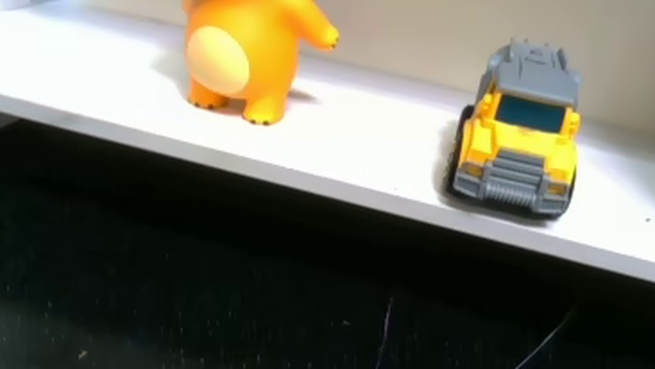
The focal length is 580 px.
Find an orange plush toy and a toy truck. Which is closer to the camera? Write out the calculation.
Orange plush toy: pixel (251, 11), depth: about 31.1 cm
Toy truck: pixel (514, 151), depth: about 26.9 cm
Compare the depths: 26.9 < 31.1
Answer: toy truck
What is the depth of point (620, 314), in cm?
40.2
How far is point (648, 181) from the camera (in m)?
0.369
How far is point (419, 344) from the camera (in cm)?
34.7
